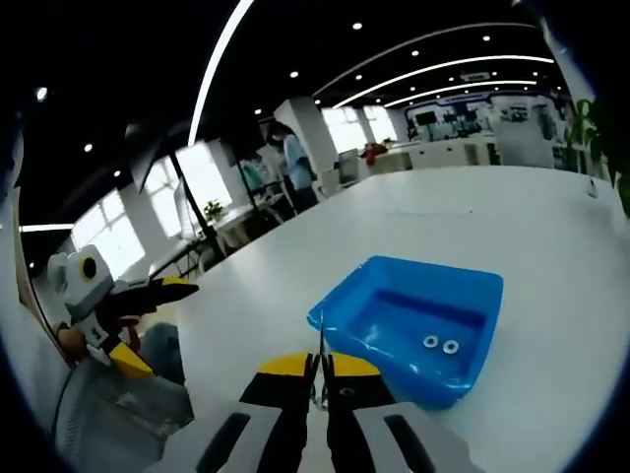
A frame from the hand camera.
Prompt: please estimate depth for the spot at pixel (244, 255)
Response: 65.2 cm

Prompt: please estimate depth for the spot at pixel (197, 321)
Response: 37.5 cm

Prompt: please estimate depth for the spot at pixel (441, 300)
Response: 19.7 cm

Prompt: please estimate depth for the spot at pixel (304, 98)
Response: 348.3 cm

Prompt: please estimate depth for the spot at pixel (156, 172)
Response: 311.0 cm

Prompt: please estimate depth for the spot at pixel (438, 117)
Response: 375.4 cm

